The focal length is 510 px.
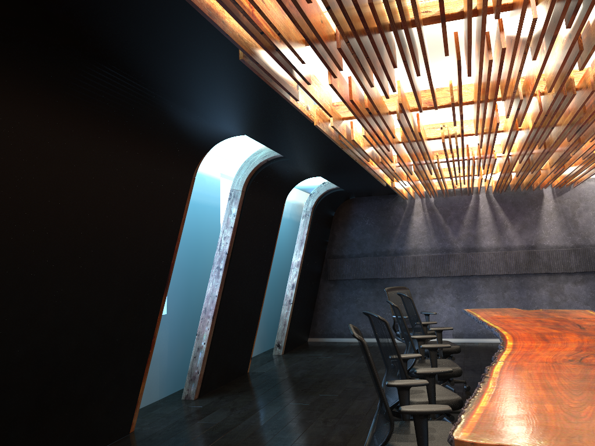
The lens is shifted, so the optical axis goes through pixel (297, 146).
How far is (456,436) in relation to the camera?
7.81 feet

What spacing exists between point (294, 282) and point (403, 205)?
301cm

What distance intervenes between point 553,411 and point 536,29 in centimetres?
218

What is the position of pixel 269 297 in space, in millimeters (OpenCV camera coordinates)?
(-574, 3143, 10599)

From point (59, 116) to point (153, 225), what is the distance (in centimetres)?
171

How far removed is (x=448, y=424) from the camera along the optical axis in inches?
131

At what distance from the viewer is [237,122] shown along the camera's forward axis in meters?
5.05

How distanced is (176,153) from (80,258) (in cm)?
142

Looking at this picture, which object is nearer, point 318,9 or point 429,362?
point 318,9

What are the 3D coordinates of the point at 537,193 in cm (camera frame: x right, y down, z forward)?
(486, 95, 1030)

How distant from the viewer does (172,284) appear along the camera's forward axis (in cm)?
719

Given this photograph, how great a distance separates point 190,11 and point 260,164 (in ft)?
13.8

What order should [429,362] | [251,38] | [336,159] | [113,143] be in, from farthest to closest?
[336,159]
[429,362]
[113,143]
[251,38]

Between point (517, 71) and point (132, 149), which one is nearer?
point (517, 71)

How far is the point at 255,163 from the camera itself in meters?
6.95

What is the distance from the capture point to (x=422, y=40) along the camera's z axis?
306cm

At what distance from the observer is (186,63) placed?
3.59 meters

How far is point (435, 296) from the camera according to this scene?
1051cm

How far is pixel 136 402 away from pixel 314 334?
635cm

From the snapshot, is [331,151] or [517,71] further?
[331,151]

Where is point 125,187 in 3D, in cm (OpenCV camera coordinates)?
(-155, 37, 460)

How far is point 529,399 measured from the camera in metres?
2.96

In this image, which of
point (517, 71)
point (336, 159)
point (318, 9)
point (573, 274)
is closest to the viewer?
point (318, 9)
